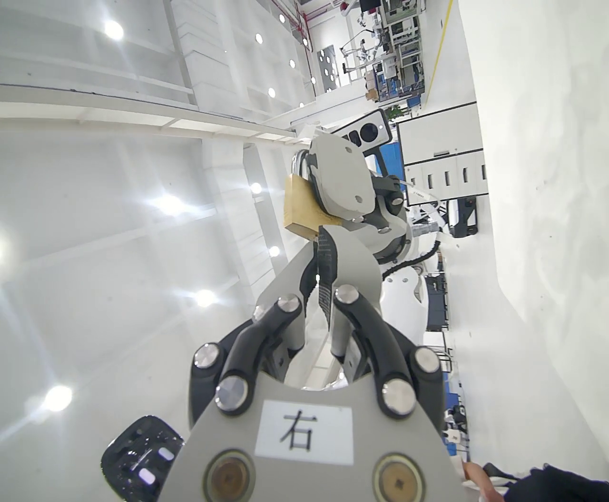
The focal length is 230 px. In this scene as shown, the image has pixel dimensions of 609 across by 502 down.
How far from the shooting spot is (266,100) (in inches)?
202.78

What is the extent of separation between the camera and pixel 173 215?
338.7 centimetres

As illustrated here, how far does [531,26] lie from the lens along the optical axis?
0.201 meters

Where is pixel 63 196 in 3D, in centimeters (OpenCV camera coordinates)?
(-275.5, -50.0, 232.0)

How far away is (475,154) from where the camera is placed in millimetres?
1711

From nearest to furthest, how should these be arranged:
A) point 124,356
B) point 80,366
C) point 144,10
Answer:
point 80,366, point 124,356, point 144,10

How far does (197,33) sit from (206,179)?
2.599m

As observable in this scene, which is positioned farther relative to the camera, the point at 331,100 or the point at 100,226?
the point at 331,100

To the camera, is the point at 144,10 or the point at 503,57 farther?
the point at 144,10

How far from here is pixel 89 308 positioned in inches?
95.63

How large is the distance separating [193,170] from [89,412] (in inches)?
136.83

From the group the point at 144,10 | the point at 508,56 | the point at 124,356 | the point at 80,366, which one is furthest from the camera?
the point at 144,10

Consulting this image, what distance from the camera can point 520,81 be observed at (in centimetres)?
25.5

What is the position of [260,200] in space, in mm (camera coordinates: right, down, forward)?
(-999, -863, 4894)

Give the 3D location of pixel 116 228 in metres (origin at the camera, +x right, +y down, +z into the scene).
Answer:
(-2.455, -0.150, 2.767)

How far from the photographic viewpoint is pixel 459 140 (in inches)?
68.00

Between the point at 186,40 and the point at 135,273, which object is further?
the point at 186,40

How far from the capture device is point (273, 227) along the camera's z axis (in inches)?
200.23

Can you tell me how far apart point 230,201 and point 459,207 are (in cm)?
353.5

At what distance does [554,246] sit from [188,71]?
16.294 ft

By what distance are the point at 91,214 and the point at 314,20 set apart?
742.0 cm

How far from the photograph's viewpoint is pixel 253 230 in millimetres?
4517

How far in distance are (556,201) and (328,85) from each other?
25.572 feet
